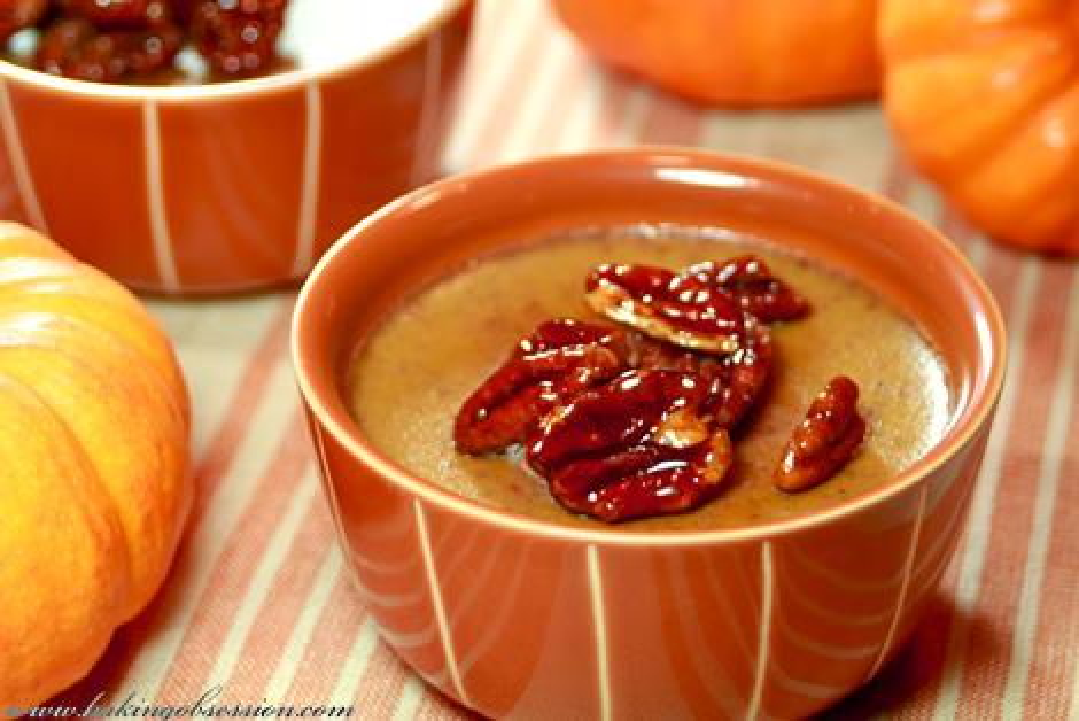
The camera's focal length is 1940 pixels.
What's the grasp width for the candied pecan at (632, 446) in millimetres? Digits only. 20
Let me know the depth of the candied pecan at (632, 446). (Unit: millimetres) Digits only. 284
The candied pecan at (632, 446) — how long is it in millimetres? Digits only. 29
